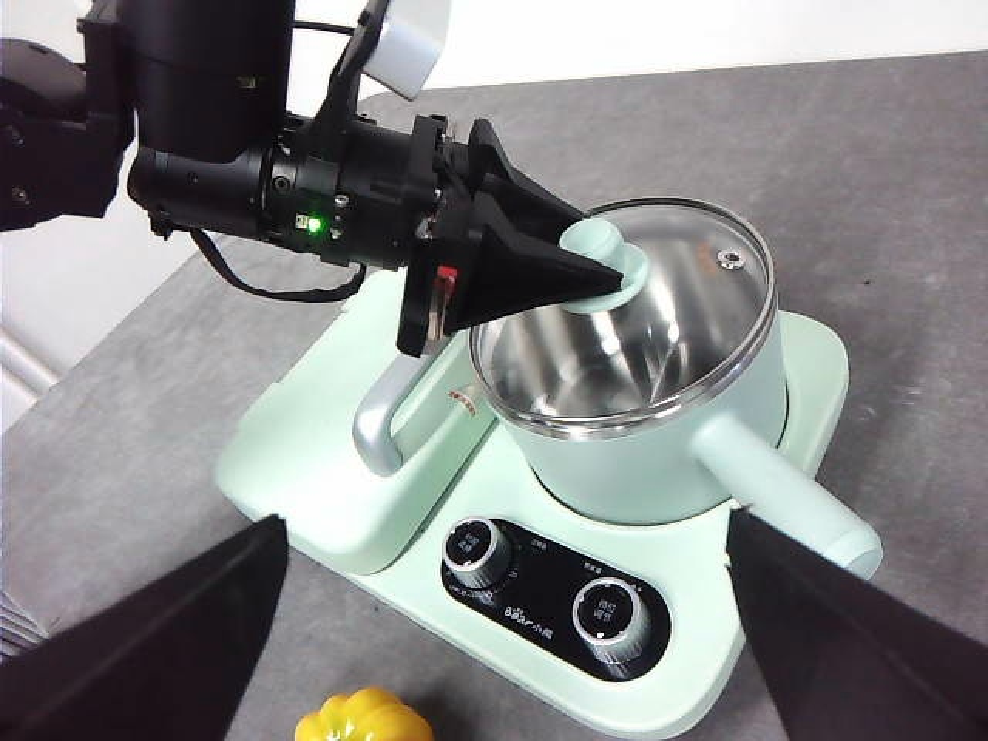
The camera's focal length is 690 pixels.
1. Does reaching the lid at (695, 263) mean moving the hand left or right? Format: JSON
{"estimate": "right"}
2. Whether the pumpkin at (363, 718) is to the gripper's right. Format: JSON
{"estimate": false}
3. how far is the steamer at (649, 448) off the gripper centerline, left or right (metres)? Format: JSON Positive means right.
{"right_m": 0.063}
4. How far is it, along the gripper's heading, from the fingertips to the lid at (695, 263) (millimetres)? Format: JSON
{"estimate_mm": 241}
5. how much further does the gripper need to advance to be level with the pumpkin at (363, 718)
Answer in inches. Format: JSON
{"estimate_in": 6.4}
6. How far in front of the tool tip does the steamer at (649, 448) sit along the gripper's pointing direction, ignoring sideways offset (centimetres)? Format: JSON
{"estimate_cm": 17.3}
